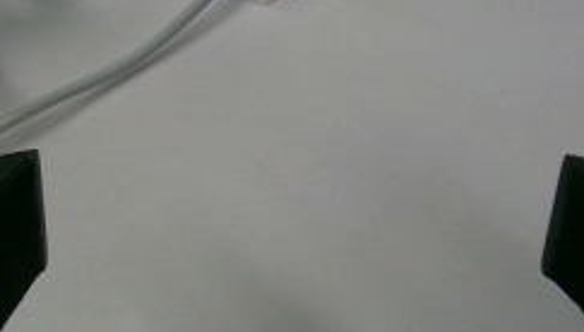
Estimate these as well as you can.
### does the spot at pixel (157, 135) exceed 200 mm in distance from the camera
(Y/N)
Y

### What depth does the camera see the spot at pixel (162, 114) at? [millimetres]
253 mm

### Need depth of the spot at pixel (320, 208) from the camera. [millimetres]
201 mm

